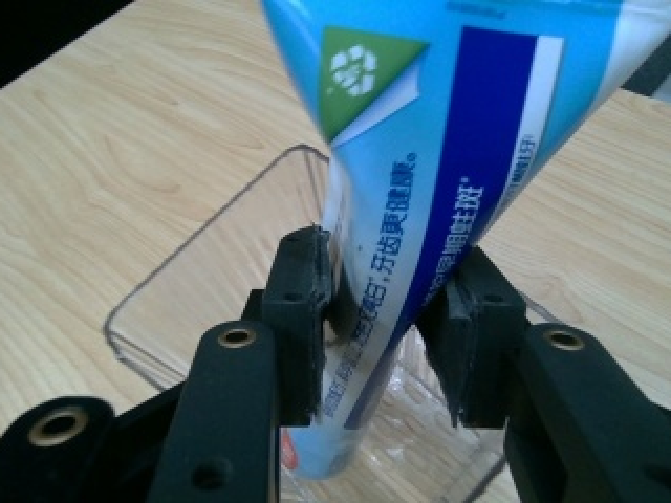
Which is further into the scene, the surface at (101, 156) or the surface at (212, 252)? The surface at (101, 156).
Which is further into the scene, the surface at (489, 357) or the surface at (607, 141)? The surface at (607, 141).
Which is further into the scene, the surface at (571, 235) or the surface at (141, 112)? The surface at (141, 112).
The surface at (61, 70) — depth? About 0.423 metres.
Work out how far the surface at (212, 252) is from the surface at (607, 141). About 0.258 metres.
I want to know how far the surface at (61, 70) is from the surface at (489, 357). About 0.486 metres.
